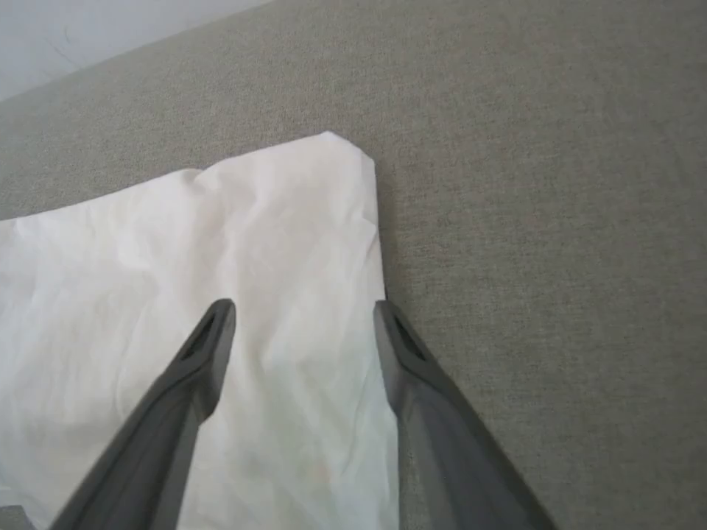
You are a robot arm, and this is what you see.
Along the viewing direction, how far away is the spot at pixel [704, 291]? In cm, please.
16.9 cm.
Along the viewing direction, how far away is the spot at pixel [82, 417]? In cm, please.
17.6 cm.
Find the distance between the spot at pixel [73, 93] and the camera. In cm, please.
35.4 cm.
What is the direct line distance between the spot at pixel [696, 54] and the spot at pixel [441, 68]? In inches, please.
5.8 in.
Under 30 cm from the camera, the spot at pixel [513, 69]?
Yes.
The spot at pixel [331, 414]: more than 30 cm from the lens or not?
No.
